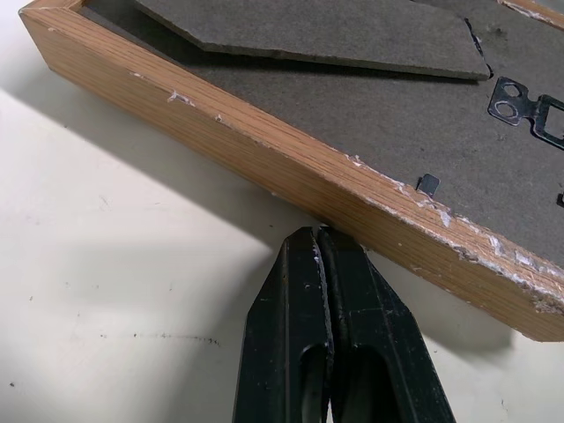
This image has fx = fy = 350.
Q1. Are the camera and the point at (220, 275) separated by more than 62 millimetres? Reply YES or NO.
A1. YES.

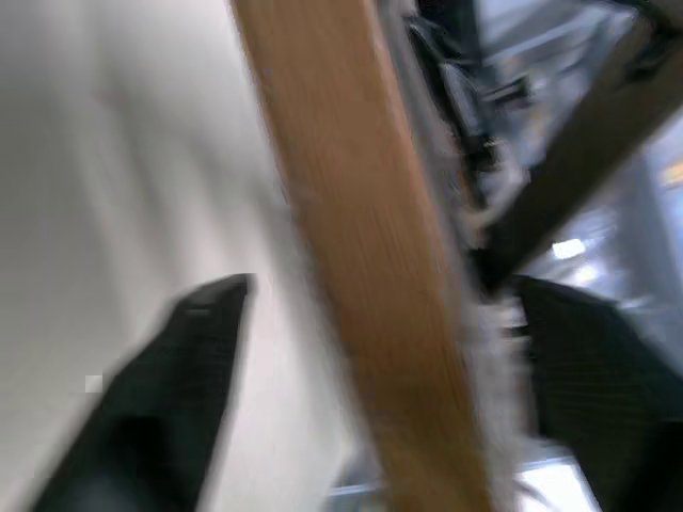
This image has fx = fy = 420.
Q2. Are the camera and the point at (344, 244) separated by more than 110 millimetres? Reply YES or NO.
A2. NO.

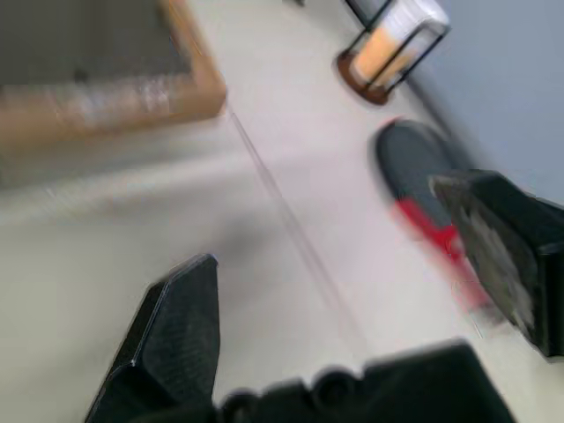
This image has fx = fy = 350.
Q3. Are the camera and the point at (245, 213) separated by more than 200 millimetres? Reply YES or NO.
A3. YES.

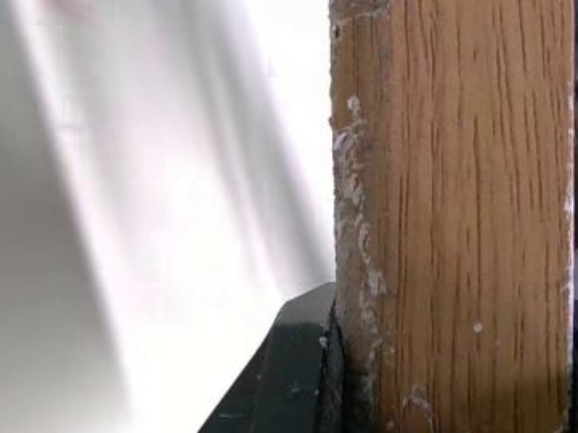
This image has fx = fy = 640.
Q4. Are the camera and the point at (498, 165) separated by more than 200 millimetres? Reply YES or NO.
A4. NO.

